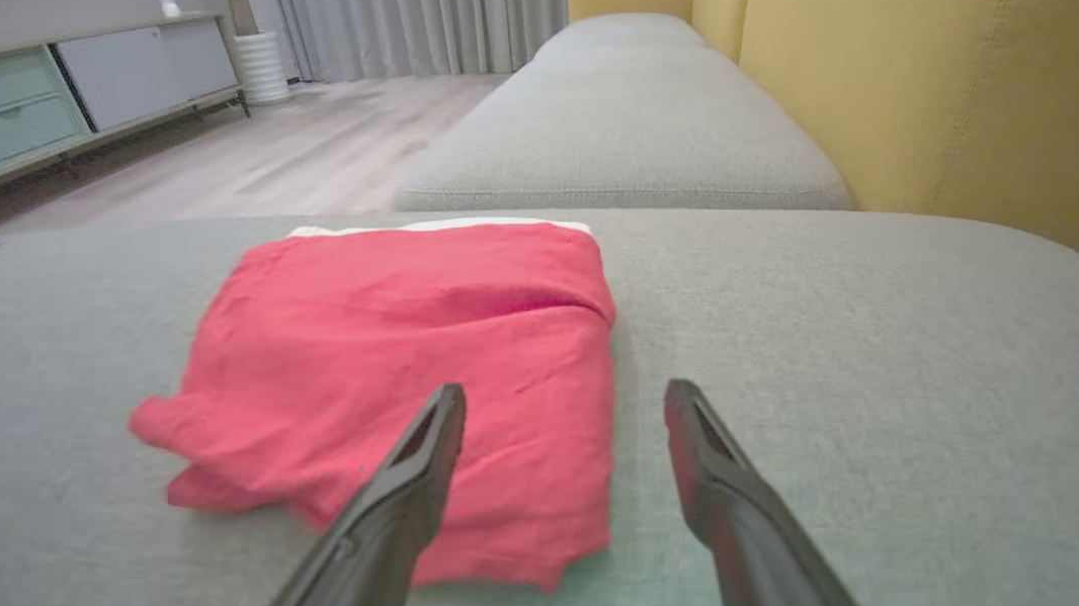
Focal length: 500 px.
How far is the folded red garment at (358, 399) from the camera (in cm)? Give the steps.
True size ≈ 16.6 cm
Edges: (174, 394), (612, 407)
Size in pixels = √((612 - 174)² + (407 - 394)²) = 438 px
Distance = focal length · true size / size in pixels = 500 · 16.6 / 438 = 18.9 cm
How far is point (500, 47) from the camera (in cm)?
328.0
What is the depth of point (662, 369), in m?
0.234
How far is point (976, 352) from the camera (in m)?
0.240
